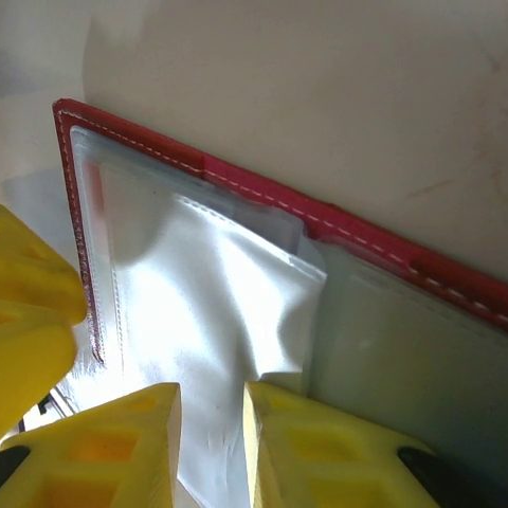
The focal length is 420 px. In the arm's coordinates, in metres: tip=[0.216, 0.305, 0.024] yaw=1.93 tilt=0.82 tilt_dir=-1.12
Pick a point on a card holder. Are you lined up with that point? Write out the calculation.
Card holder: at (368, 239)
Going straight down, the gripper lands at: (235, 385)
Gap right in the picture ~ 0.023 m
Gap up in the picture ~ 0.047 m
Picture right, in the arm's axes = (cos(yaw), sin(yaw)) = (cos(1.93), sin(1.93)) = (-0.352, 0.936)
Picture up, in the arm's axes = (-sin(yaw), cos(yaw)) = (-0.936, -0.352)
Move = gap right * picture right + gap up * picture up = 0.023 * (-0.352, 0.936) + 0.047 * (-0.936, -0.352) = (-0.052, 0.005) m
Goal = tip + move = (0.216, 0.305) + (-0.052, 0.005) = (0.164, 0.310) m
Distance to move = sqrt((-0.052)**2 + 0.005**2) = 0.052 m
Lined up (within 0.02 m)? 0.052 >= 0.02, so no
